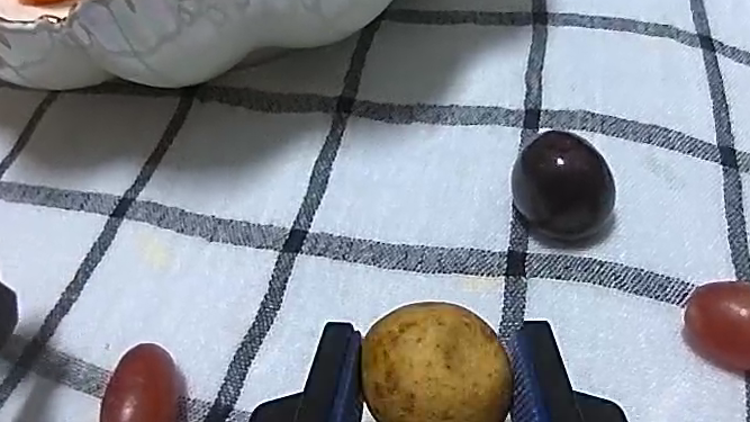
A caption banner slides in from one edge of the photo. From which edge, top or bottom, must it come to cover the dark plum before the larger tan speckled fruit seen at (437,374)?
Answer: top
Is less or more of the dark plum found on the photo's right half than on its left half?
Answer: more
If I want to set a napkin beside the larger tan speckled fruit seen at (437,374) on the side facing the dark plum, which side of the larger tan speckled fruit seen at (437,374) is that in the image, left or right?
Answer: right
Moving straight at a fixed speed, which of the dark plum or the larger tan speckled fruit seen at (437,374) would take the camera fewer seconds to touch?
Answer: the larger tan speckled fruit
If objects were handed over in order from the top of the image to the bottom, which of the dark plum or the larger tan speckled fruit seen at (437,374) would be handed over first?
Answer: the dark plum
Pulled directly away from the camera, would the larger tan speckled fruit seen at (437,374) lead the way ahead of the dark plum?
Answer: no
